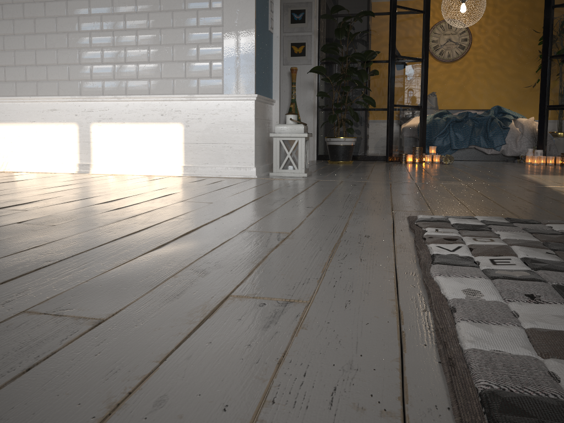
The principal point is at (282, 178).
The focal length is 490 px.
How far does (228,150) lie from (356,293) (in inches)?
106

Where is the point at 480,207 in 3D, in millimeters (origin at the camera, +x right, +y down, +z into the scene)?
(856, 128, 2102)

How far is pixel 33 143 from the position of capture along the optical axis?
388cm

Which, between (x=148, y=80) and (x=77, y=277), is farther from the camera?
(x=148, y=80)

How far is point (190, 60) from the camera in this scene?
353 centimetres

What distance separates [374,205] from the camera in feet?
7.03

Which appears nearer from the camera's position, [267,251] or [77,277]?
[77,277]

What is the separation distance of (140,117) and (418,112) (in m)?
3.46

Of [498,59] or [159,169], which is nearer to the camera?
[159,169]

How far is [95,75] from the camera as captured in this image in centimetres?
369

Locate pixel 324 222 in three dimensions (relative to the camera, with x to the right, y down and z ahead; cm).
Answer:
(15, 16, 172)

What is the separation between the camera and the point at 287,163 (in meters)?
3.69

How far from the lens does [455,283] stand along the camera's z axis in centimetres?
93

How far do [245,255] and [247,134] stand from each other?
2322 mm

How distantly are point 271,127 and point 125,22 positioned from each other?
1.35 metres

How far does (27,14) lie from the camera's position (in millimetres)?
3768

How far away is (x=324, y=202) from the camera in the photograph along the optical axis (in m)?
2.26

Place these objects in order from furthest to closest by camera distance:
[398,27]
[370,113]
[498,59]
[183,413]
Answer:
[498,59], [370,113], [398,27], [183,413]

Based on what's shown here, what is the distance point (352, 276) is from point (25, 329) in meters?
0.62

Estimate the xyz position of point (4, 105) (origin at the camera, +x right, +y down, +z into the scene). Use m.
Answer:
(-2.22, -0.58, 3.91)

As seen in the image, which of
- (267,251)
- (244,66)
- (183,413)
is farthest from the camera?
(244,66)

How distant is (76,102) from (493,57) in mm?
6882

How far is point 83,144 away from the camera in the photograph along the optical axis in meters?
3.79
